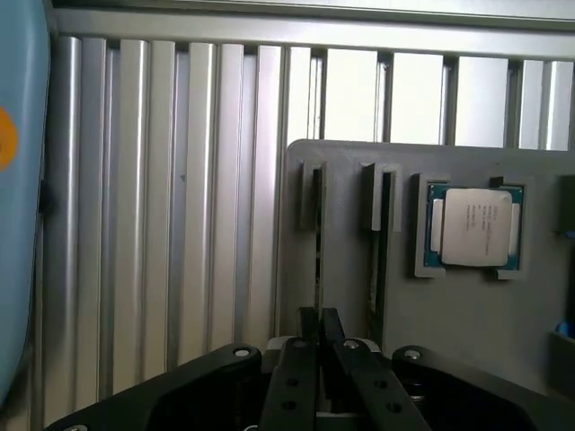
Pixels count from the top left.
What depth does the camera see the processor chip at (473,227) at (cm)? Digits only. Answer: 19.0
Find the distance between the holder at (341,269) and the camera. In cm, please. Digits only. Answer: 20.3
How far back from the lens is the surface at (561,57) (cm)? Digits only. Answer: 21.3
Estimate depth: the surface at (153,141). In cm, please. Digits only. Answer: 20.9
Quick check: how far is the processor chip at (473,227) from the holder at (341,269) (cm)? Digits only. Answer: 7.5
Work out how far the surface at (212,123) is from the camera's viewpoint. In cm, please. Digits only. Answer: 21.0
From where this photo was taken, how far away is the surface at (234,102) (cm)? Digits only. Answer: 20.9
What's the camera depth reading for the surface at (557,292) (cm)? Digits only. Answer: 20.6
